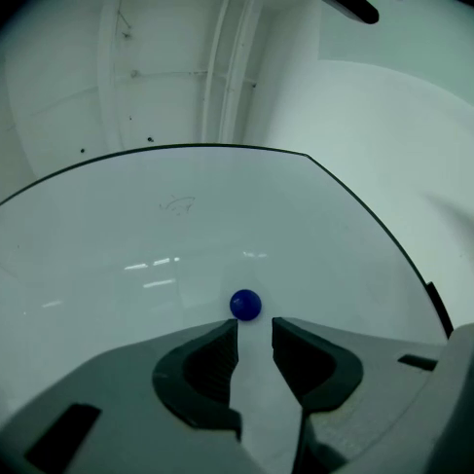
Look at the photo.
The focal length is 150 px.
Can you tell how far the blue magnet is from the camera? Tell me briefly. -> Somewhere near 12.6 cm.
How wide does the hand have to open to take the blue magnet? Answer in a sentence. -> It measures about 2.8 cm.
